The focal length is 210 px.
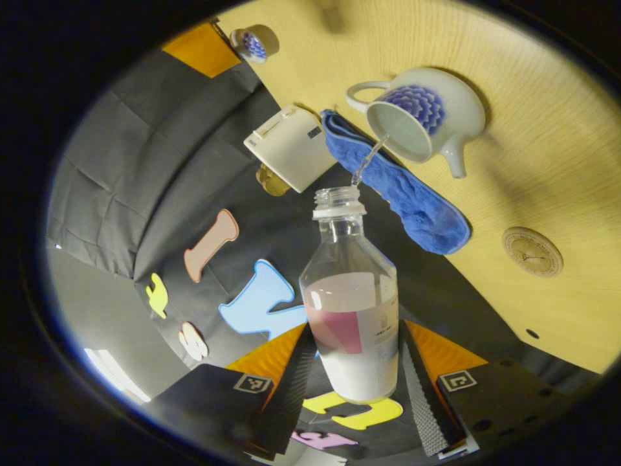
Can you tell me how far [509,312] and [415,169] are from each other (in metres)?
0.545

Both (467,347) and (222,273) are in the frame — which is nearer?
(467,347)

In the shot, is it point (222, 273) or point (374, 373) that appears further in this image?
point (222, 273)

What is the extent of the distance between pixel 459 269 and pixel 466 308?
0.476ft

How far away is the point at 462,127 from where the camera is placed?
0.108 metres

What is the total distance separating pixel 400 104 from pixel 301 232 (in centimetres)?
57.0

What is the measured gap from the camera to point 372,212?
0.612m

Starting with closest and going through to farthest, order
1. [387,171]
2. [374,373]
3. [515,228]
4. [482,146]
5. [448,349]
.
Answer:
[448,349], [374,373], [482,146], [515,228], [387,171]

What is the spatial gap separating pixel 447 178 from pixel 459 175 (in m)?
0.169

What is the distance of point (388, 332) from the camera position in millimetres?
102

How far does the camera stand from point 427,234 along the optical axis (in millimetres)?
387

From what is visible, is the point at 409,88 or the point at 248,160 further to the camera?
the point at 248,160

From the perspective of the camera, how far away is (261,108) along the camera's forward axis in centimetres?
72.8

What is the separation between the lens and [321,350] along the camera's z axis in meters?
0.116

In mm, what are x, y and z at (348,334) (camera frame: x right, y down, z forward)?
(19, 63, 99)

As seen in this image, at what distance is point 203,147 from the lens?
815mm

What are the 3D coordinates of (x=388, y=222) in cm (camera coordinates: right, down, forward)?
(23.3, -3.7, 59.0)

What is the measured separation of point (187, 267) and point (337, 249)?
935mm

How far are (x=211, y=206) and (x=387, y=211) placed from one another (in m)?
0.707

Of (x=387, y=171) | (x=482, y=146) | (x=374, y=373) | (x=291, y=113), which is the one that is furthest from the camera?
(x=291, y=113)

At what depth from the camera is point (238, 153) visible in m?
0.771

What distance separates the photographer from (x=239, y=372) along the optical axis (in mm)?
72

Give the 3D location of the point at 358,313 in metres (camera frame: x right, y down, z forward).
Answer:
(0.023, 0.047, 0.096)
